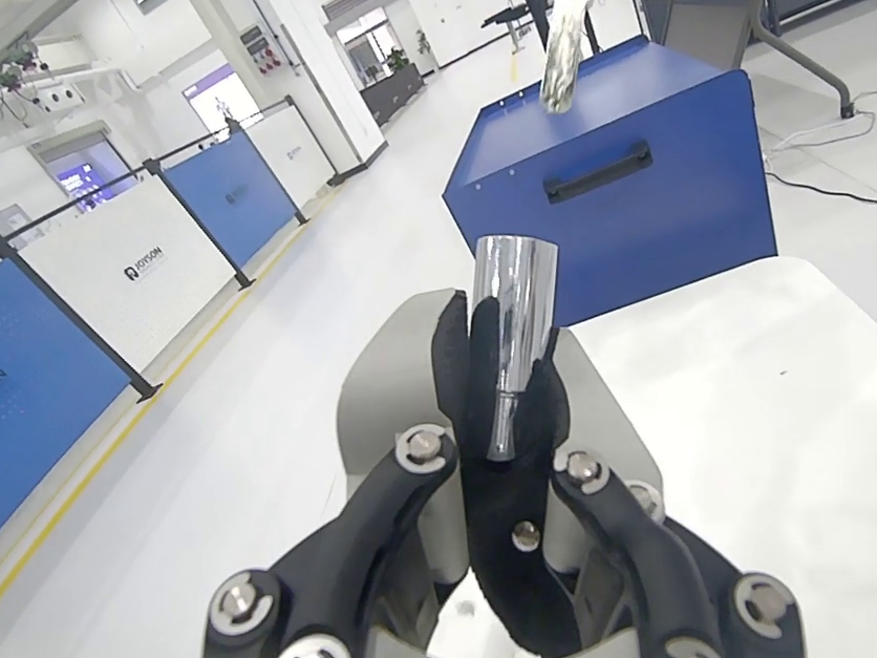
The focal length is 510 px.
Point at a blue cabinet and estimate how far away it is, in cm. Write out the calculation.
Pixel: (623, 197)
Edges: (459, 231), (756, 129)
Apparent span = sqrt((756 - 459)**2 + (231 - 129)**2) = 314 px
True span ~ 40.4 cm
Distance from the camera = focal length * true span / apparent span = 510 * 40.4 / 314 = 65.6 cm
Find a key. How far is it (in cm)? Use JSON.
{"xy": [562, 37], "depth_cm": 11.1}
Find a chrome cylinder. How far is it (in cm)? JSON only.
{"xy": [513, 325], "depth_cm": 10.8}
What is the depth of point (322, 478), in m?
1.702
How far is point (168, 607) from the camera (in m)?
1.505
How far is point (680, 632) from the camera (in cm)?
6.5
